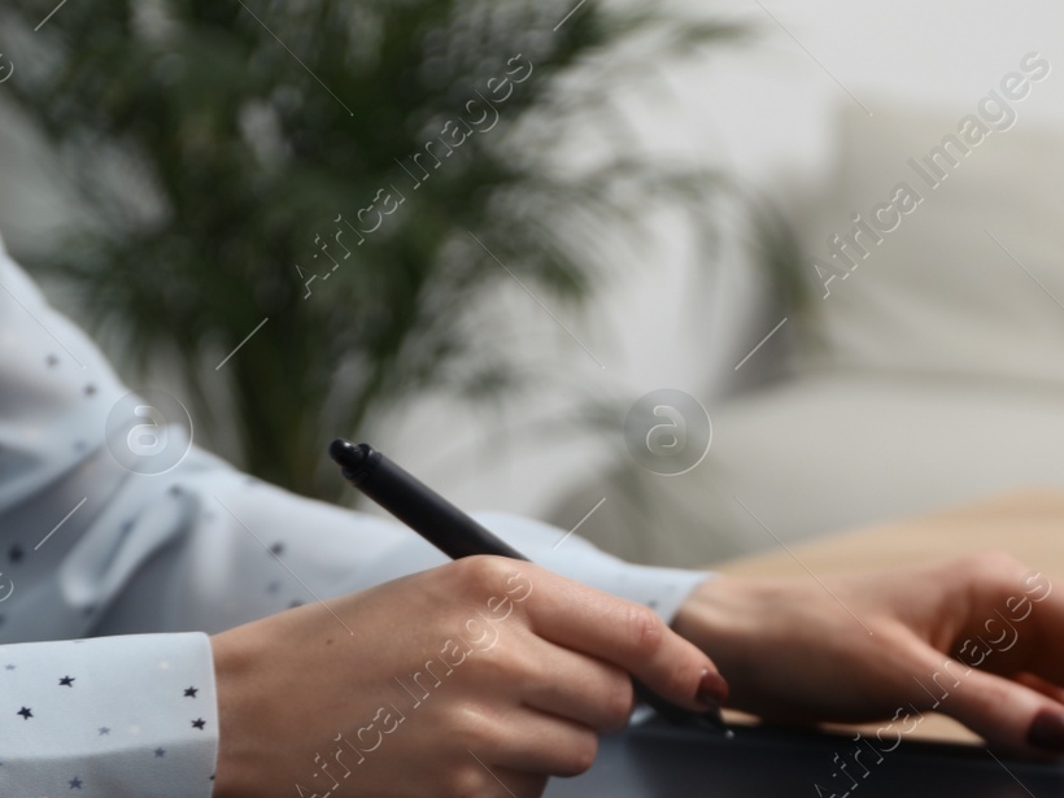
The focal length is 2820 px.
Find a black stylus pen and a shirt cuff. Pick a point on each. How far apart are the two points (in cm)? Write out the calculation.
Black stylus pen: pixel (463, 543), depth ≈ 87.3 cm
Shirt cuff: pixel (69, 779), depth ≈ 80.7 cm
Gap across the image ≈ 12.4 cm
Depth gap = 87.3 − 80.7 = 6.6 cm
Distance = √(gap across the image² + depth gap²) = √(12.4² + 6.6²) = 14.0 cm
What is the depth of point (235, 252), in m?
2.091
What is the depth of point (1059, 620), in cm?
99.6
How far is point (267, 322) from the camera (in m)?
2.119
